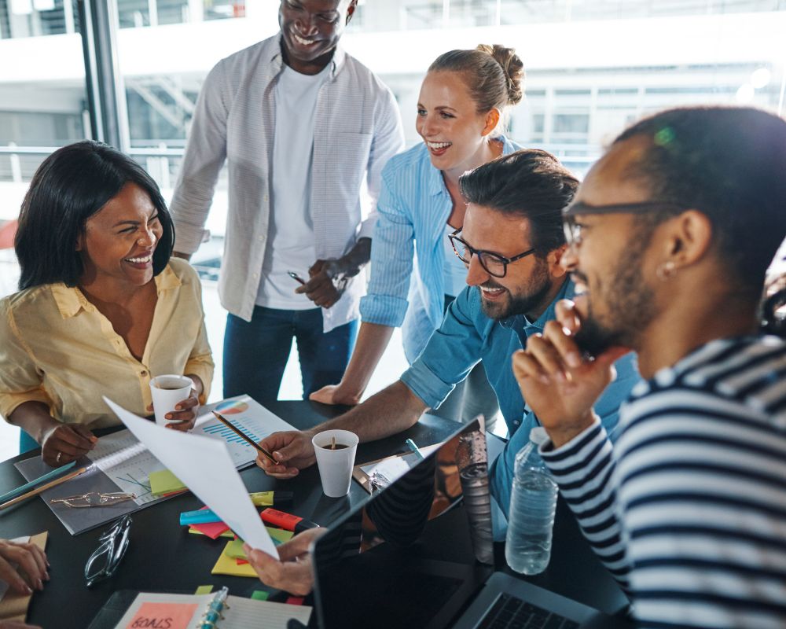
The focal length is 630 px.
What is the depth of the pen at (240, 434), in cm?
128.5
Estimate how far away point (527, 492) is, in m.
0.998
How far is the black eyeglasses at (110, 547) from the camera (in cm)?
99.2
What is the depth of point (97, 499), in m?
1.164
